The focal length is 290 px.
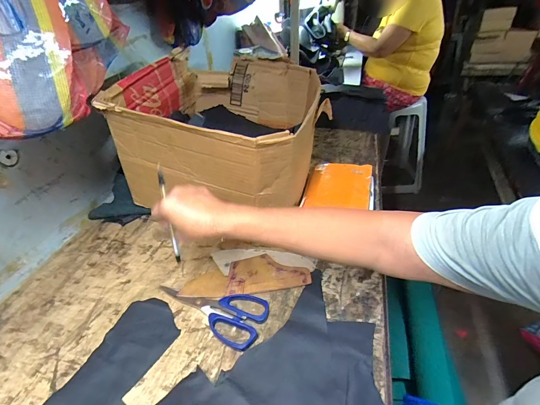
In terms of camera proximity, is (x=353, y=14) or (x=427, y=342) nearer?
(x=427, y=342)

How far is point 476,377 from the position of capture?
102.7 centimetres

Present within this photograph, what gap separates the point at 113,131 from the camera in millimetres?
520

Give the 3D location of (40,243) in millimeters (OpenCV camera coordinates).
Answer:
(-440, 79, 564)

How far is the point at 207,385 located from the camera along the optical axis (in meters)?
0.366

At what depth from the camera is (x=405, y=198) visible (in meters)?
1.895

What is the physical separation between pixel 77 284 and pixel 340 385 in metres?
0.456

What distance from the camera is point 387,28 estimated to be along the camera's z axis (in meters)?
1.321

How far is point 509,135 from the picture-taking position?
4.270ft

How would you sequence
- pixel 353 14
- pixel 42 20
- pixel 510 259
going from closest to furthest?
pixel 510 259, pixel 42 20, pixel 353 14

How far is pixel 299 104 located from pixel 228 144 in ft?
1.276

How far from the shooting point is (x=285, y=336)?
0.415 metres

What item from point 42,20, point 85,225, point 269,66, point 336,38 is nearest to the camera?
point 42,20

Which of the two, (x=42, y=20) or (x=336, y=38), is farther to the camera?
(x=336, y=38)

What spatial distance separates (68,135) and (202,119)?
29.5cm

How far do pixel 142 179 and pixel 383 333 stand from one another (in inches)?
19.61

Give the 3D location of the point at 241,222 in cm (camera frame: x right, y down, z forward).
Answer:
(-3.7, 2.6, 37.7)

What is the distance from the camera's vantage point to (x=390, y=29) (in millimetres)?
1331

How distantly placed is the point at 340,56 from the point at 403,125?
60.7 centimetres

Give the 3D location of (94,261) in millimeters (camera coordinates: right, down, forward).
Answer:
(-331, 111, 555)

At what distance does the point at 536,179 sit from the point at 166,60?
1.242m

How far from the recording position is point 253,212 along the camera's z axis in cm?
38.8

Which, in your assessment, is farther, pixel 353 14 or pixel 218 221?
pixel 353 14
